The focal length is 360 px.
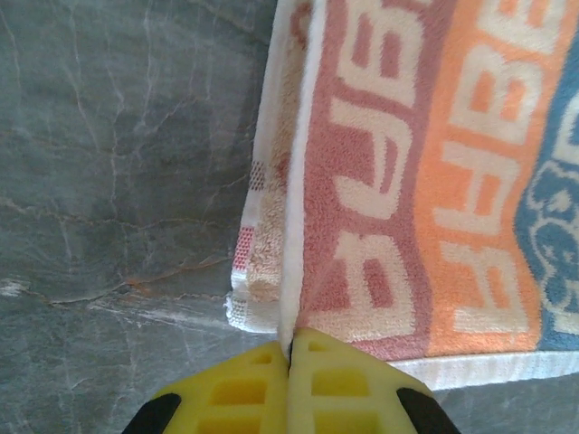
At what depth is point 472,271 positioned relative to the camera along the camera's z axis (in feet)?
0.48

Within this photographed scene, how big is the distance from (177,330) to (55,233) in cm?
5.5

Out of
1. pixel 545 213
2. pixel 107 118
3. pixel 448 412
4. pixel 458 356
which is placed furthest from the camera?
pixel 448 412

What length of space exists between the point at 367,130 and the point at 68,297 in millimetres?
120

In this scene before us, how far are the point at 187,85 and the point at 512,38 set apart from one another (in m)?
0.13

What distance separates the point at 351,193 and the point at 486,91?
0.07 m

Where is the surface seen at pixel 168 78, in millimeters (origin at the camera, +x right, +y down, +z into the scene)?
(-38, -46, 116)

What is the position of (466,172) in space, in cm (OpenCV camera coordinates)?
(7.6, -1.9, 14.8)

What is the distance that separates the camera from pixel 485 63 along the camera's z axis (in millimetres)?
144

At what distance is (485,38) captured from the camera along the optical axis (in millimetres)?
142

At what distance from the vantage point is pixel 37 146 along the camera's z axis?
10.9cm

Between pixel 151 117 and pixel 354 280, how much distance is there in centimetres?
9.0

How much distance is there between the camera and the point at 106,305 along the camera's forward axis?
12.6cm

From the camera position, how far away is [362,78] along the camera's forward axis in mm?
127

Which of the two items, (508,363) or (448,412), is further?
(448,412)

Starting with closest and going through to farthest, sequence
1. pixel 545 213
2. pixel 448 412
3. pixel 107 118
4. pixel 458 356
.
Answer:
pixel 107 118
pixel 458 356
pixel 545 213
pixel 448 412

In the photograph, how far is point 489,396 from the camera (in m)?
0.20

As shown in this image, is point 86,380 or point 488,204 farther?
point 488,204

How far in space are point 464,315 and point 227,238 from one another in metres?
0.10

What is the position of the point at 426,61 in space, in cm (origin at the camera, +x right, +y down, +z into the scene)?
(5.4, -6.0, 13.5)

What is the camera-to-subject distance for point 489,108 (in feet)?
0.48

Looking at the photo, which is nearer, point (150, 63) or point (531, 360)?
point (150, 63)

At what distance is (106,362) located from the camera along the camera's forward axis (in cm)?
13.0
